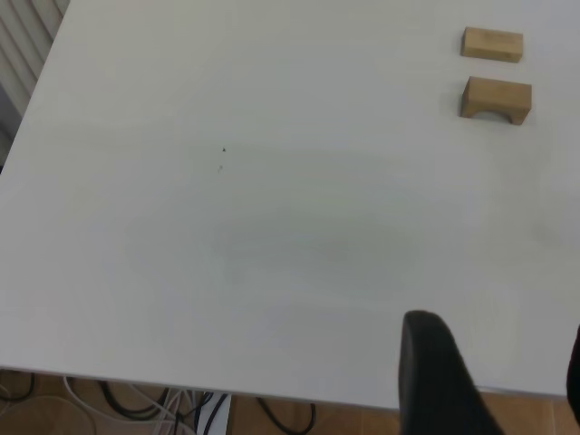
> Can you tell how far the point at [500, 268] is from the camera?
about 50.3 cm
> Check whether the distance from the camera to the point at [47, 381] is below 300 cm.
yes
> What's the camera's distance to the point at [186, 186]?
about 54.8 cm
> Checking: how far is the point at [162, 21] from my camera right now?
about 64.6 cm
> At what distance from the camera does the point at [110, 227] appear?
about 53.0 cm
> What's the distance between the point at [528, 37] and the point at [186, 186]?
about 41.1 cm
